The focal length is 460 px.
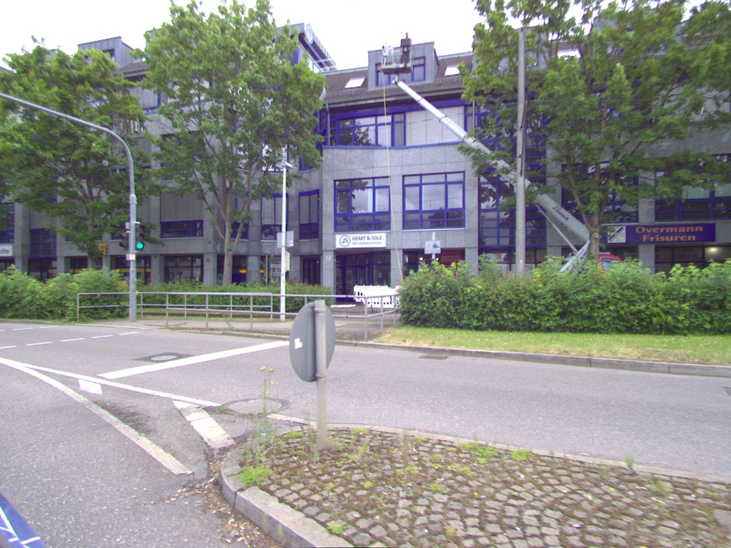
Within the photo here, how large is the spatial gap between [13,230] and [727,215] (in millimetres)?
40998

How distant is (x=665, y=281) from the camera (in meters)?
11.0

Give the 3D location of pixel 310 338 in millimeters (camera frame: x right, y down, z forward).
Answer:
(-1200, 1381, 10003)

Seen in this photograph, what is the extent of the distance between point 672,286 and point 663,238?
36.2 feet

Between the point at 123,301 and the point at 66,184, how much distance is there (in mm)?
13846

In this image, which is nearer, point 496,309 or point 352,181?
point 496,309

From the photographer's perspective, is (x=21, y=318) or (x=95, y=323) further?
(x=21, y=318)

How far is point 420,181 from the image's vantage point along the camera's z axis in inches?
912

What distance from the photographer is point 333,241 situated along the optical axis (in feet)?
79.6

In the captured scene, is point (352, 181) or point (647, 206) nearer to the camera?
point (647, 206)

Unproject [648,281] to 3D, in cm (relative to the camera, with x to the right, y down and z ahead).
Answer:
(675, 16, 1105)

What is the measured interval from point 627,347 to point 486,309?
14.5 ft

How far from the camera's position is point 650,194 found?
16235 mm

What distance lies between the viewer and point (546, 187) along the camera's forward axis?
18.1 m

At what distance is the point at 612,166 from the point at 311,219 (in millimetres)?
16527

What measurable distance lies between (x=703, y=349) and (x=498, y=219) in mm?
15762

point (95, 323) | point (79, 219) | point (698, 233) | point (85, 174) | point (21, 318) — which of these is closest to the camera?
point (95, 323)

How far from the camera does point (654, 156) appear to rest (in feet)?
54.0

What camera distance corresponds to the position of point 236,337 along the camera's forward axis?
1074 centimetres

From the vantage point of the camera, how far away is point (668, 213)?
797 inches

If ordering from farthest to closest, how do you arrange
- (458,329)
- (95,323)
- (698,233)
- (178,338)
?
(698,233)
(95,323)
(458,329)
(178,338)

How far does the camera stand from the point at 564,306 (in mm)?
11445

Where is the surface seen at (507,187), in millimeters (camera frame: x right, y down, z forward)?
(7595, -4511, 24514)
